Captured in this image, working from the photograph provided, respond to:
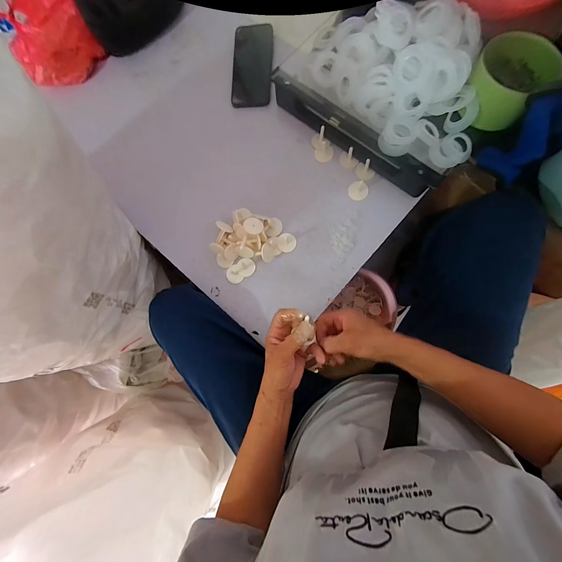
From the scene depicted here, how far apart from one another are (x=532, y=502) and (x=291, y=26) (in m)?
0.762

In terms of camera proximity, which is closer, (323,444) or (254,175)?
(323,444)

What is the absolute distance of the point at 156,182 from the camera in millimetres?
542

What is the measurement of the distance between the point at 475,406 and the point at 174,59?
2.651ft

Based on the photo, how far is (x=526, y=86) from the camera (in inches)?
15.82

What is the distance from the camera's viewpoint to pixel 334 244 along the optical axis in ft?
1.603

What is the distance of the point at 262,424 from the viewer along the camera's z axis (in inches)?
14.80

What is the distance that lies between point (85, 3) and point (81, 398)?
2.956 feet

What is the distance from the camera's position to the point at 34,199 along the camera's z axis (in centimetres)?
30.7

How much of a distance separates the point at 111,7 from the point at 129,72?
4.20 inches

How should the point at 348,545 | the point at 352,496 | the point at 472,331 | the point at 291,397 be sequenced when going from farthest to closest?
the point at 472,331
the point at 291,397
the point at 352,496
the point at 348,545

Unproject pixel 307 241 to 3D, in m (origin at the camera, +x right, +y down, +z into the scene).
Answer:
(0.049, -0.072, 0.497)

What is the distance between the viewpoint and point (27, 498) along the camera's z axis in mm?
489

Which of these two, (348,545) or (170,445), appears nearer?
(348,545)

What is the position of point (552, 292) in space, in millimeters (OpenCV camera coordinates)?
(554, 23, 554)

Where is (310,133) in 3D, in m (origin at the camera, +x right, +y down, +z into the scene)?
(0.055, -0.279, 0.513)

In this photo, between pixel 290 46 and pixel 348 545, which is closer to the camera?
pixel 348 545

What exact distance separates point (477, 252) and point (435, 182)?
12.9 centimetres

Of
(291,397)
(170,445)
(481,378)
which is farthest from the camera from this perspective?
(170,445)

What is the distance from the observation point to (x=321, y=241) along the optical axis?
1.615 ft

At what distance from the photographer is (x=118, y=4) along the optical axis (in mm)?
549

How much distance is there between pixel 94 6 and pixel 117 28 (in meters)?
0.044

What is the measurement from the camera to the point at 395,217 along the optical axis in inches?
18.74
